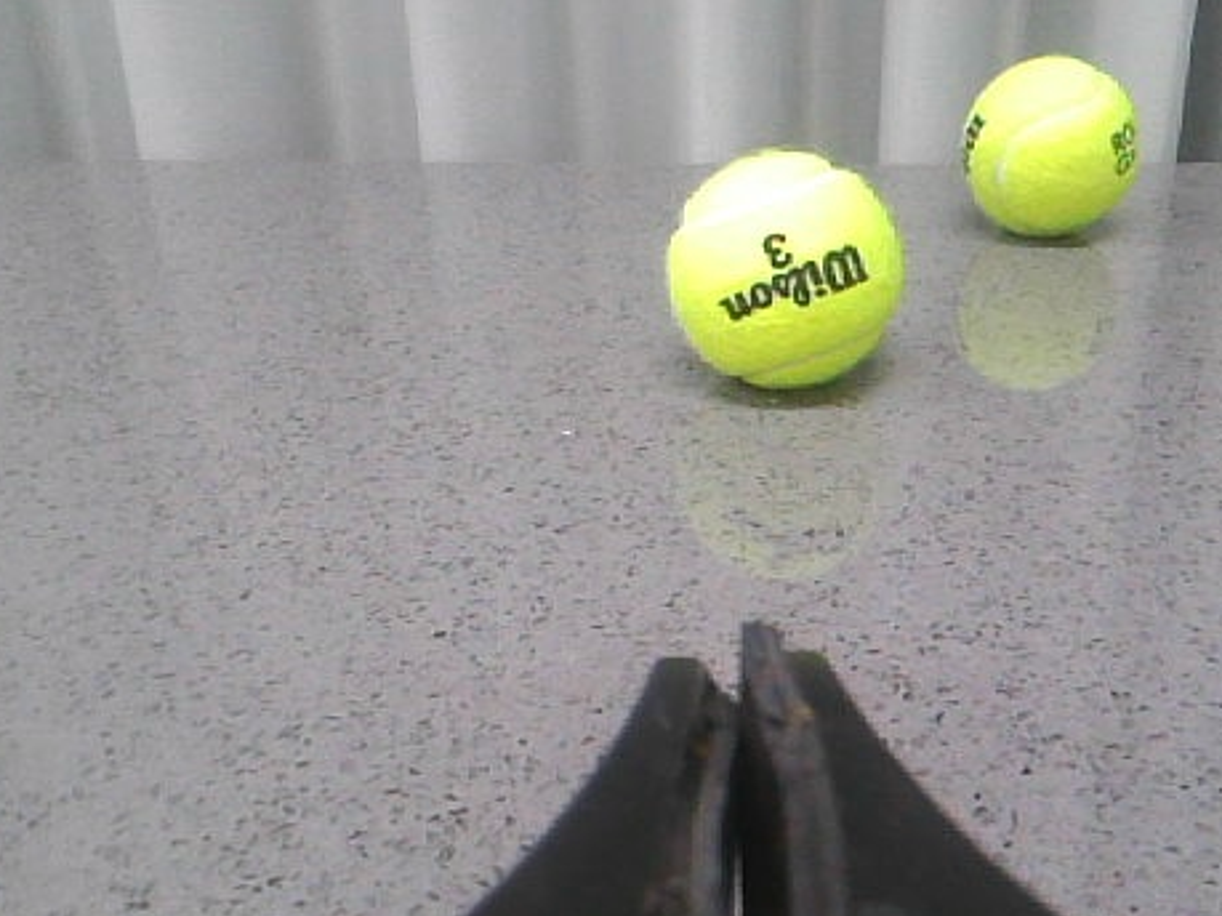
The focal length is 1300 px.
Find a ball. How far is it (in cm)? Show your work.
Position in the image: (786, 270)
Endpoints: (786, 150), (786, 387)
Size in the image = 387 - 150 = 237 px
Physical size ≈ 6.6 cm
Depth = focal length * physical size / size in the image = 1300 * 6.6 / 237 = 36.2 cm
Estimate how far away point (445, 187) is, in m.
0.599
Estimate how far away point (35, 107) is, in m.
0.652
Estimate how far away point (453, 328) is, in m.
0.432
